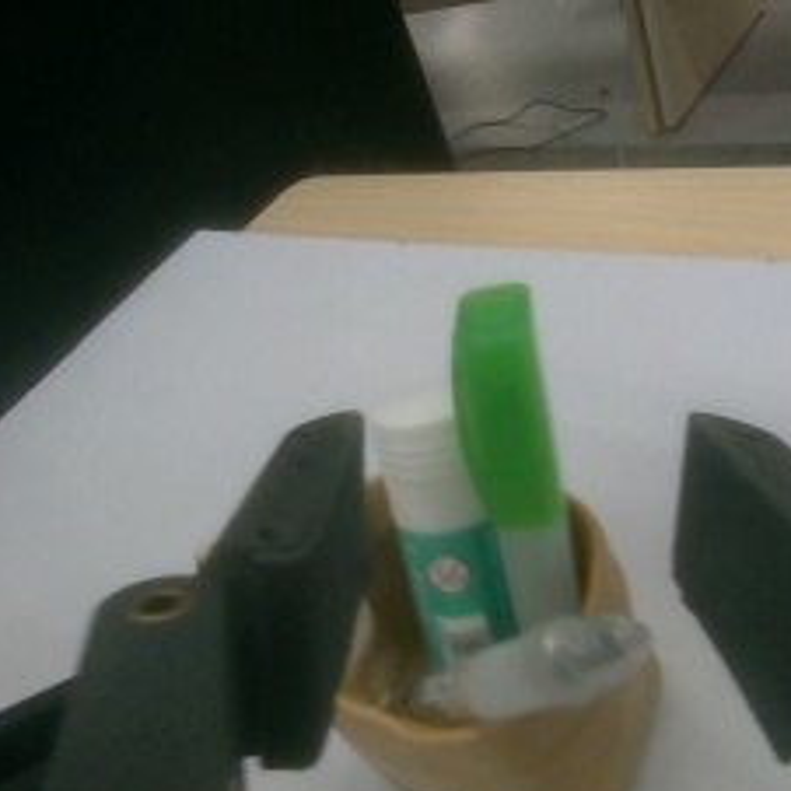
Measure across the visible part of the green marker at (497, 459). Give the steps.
Physical size ≈ 1.6 cm
Edges: (467, 465), (554, 450)
Size in the image = √((554 − 467)² + (465 − 450)²) = 88 px
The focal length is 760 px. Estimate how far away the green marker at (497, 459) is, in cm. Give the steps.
Depth = focal length × physical size / size in the image = 760 × 1.6 / 88 = 13.8 cm
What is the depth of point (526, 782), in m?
0.15
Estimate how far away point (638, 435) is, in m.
0.27
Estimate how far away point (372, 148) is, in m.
1.28
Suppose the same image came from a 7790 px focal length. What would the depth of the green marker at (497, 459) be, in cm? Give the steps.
Depth = focal length × physical size / size in the image = 7790 × 1.6 / 88 = 141.6 cm
